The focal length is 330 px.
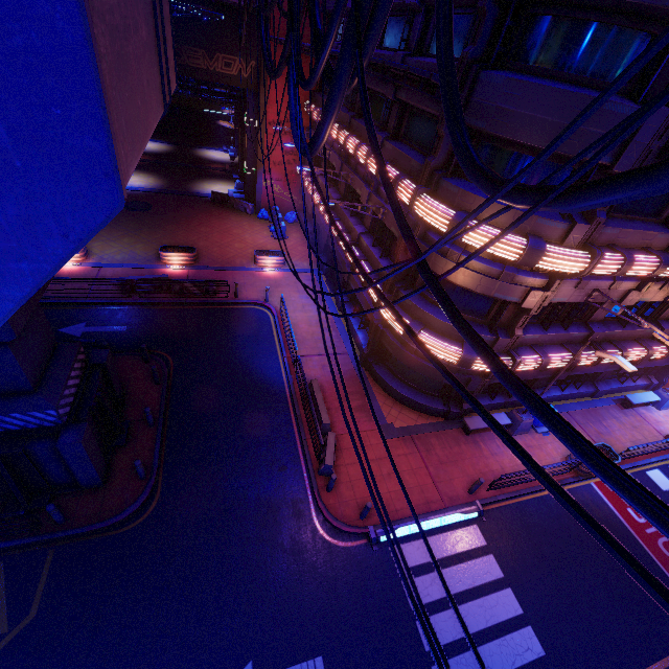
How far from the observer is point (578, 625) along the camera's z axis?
36.6 feet

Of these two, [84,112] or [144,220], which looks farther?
[144,220]

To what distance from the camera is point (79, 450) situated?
391 inches

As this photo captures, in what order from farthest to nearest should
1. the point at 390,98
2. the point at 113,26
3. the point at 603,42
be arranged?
the point at 390,98 > the point at 603,42 > the point at 113,26

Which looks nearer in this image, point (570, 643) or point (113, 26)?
point (113, 26)

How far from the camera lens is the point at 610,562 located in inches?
510

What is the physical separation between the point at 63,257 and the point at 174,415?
1148cm

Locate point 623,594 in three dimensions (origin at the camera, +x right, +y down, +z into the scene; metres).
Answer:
(10.52, 9.46, 12.18)

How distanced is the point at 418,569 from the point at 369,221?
15.8m

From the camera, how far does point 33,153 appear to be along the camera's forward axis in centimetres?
343

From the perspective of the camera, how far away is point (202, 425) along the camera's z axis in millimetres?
14078

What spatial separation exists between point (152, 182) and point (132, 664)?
3529cm

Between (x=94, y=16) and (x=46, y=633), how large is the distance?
13.3 m

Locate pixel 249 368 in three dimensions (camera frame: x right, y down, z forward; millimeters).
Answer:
(-4322, 1723, 16969)

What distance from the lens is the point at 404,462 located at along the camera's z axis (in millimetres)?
14352

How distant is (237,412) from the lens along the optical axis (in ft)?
48.9

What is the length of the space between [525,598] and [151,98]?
17566mm

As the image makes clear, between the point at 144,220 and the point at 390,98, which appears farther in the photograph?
the point at 144,220

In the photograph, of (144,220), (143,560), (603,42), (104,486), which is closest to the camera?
(603,42)

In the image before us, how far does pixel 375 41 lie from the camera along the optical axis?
3535 mm

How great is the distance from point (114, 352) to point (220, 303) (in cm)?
625

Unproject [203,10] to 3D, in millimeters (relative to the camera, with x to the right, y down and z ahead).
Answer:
(-4290, -10579, 10938)

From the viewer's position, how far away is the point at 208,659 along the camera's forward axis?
8961 millimetres
